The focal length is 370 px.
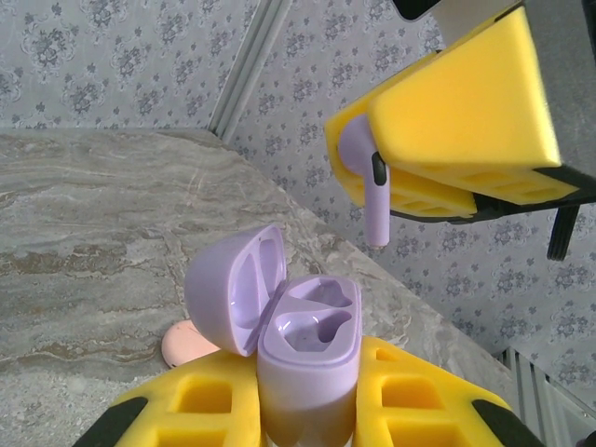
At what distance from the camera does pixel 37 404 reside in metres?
0.240

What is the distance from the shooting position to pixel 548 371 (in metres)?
0.634

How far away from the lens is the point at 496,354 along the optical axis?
2.192 feet

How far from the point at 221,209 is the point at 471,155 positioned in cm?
48.9

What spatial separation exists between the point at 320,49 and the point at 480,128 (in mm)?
691

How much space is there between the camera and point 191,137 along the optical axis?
687 millimetres

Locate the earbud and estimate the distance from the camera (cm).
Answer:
(370, 191), 8.7 cm

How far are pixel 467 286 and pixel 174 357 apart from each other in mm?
548

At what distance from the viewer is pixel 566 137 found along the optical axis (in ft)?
0.266

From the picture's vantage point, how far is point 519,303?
0.633m

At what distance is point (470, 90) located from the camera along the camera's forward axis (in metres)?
0.078

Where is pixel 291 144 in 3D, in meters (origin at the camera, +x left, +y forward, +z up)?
(0.024, 0.769, 0.166)

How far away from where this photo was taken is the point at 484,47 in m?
0.077

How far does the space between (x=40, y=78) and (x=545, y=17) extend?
0.571m

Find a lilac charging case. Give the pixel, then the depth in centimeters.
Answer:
(307,327), 8.1 centimeters

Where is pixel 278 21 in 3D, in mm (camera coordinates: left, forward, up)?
(47, 716, 399)

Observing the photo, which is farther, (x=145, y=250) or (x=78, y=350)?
(x=145, y=250)

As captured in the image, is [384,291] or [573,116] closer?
[573,116]

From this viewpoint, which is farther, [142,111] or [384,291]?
[142,111]
